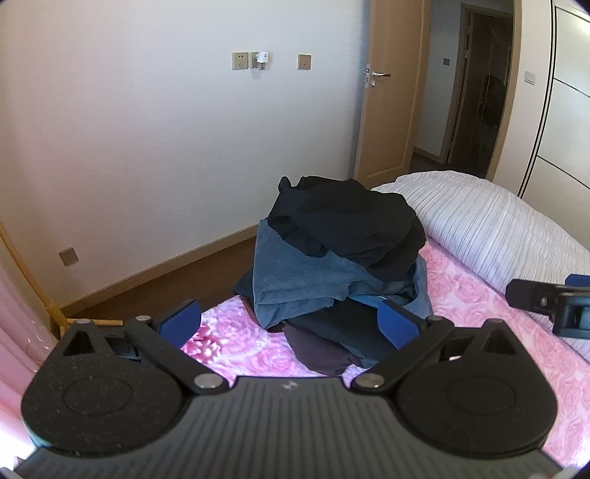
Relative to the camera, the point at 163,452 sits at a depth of 0.038m.
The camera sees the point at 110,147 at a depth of 0.877m.
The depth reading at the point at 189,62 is 0.910m.
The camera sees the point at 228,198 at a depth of 1.438m.
